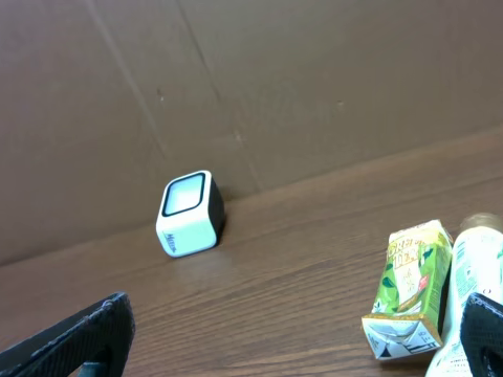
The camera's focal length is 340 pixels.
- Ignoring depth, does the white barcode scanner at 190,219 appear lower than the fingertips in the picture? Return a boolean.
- false
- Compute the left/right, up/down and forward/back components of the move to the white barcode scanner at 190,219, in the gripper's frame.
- 6.3 in left, then 7.3 in down, then 14.6 in forward
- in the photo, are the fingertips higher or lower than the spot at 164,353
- higher
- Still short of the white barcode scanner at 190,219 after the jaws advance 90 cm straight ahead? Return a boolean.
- false
